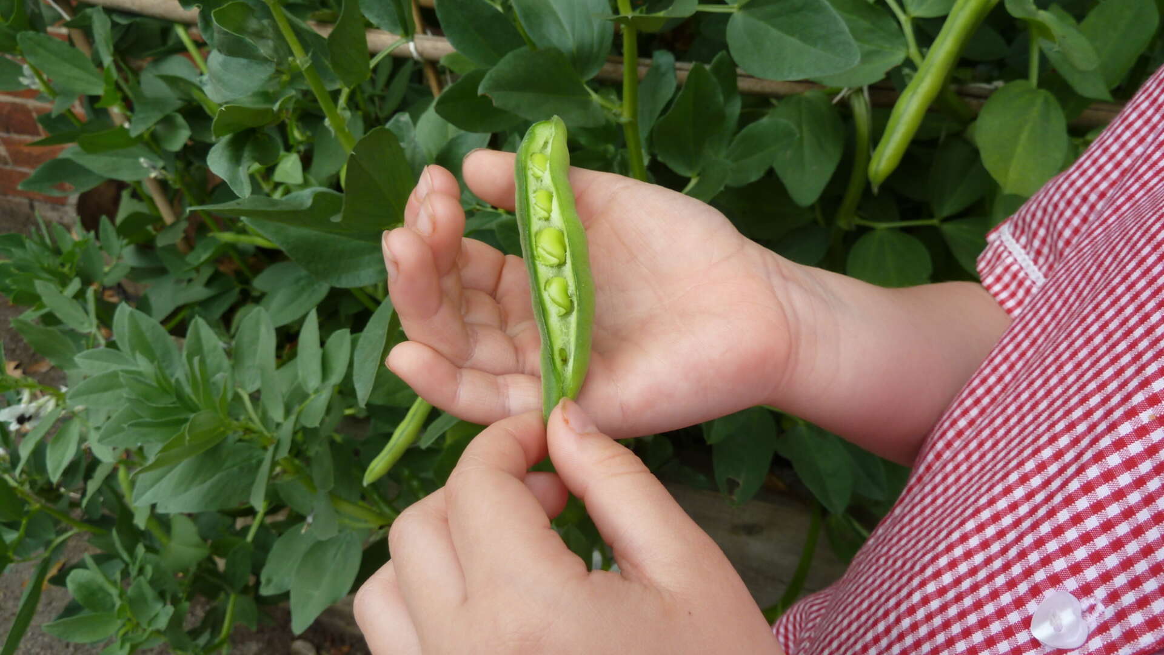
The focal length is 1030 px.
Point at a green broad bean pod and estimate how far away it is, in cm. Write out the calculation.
Location: (554, 259)
Edge pixels: (540, 124), (568, 396)
Size in the image = √((568 - 540)² + (396 - 124)²) = 273 px
Physical size ≈ 8.5 cm
Depth = focal length × physical size / size in the image = 1030 × 8.5 / 273 = 32.1 cm
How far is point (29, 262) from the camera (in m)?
0.461
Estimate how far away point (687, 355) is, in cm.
33.4
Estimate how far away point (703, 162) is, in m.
0.381
